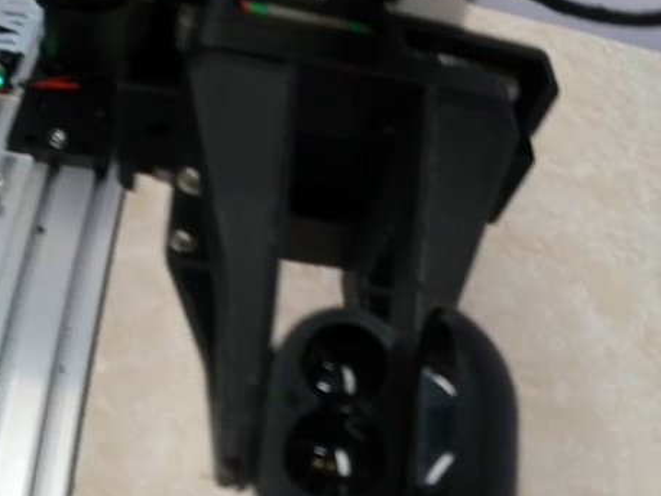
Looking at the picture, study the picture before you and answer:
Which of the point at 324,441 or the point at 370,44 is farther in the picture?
the point at 370,44

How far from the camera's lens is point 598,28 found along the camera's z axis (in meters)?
0.750

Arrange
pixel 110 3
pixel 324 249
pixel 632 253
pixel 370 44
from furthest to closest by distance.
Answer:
1. pixel 632 253
2. pixel 110 3
3. pixel 324 249
4. pixel 370 44

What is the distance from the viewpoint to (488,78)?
0.516 feet

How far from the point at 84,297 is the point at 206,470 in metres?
0.120

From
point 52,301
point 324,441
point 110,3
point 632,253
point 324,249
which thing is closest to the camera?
point 324,441

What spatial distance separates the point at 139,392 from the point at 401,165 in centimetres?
26.6

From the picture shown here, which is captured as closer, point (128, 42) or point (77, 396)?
point (128, 42)

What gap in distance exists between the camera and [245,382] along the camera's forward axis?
0.396 feet

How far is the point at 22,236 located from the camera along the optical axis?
0.410 meters

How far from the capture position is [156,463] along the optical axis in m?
0.354

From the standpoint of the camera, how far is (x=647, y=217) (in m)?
0.557

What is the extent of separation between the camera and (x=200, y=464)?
359 millimetres

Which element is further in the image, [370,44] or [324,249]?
[324,249]

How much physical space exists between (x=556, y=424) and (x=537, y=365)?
4.0 centimetres

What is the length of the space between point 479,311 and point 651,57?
417 mm

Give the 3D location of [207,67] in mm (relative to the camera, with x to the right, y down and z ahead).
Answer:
(-23, -34, 137)

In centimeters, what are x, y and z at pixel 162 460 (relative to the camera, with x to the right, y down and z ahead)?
(-8.4, 10.6, 35.6)

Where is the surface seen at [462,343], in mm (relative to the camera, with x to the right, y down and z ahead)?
(19, 14, 106)

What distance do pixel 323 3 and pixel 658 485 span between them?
0.380 meters

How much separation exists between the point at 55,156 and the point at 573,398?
35.5 cm

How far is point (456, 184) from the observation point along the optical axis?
0.141m

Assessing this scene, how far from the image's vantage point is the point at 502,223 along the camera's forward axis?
0.511 meters
